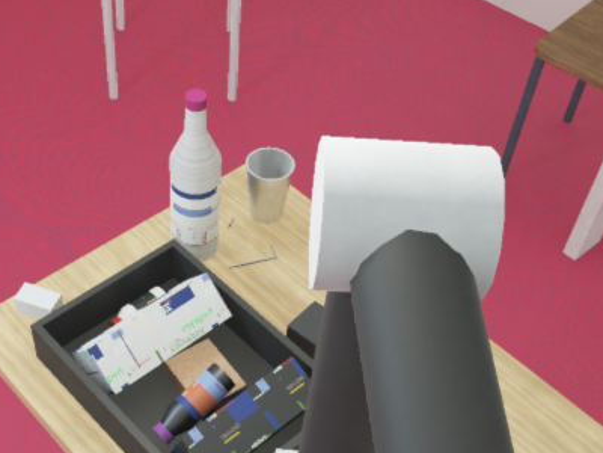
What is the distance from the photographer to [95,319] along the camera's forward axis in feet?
4.44

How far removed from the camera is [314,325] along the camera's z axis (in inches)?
52.54

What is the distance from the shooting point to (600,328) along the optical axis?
247.4 centimetres

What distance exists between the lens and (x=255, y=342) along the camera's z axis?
1.34 metres

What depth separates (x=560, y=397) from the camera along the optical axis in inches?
53.40

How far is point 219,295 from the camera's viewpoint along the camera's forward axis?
132.2cm

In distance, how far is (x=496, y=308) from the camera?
248.9 cm

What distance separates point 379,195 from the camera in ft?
2.00

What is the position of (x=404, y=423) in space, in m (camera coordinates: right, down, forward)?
(0.061, 0.116, 0.550)

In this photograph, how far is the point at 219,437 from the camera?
1.16m
